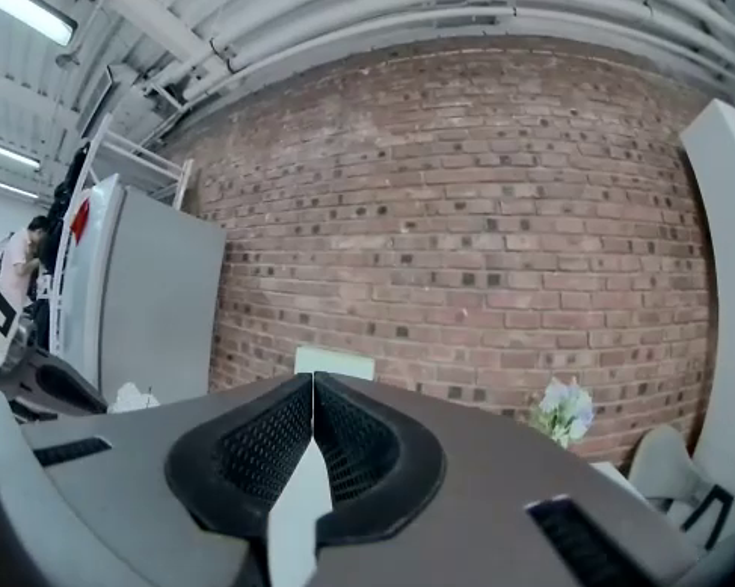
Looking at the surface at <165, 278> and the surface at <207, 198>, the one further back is the surface at <207, 198>.
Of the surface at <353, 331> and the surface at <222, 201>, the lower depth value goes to the surface at <353, 331>.
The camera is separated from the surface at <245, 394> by 8.4cm.
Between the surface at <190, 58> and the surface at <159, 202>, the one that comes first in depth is the surface at <159, 202>.
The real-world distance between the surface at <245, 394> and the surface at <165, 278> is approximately 85.9cm.
